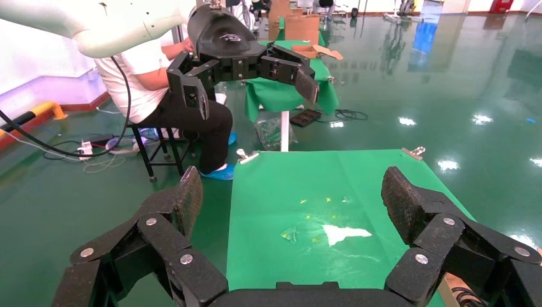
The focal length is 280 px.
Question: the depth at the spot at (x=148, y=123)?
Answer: ~1.21 m

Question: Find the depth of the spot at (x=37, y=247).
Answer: ~1.38 m

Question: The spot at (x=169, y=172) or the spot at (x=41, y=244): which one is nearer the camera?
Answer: the spot at (x=41, y=244)

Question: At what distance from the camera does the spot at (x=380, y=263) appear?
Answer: ~0.53 m

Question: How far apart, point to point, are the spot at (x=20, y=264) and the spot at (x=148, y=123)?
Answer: ~0.92 m

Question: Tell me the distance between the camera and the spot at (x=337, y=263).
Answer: ~0.53 m

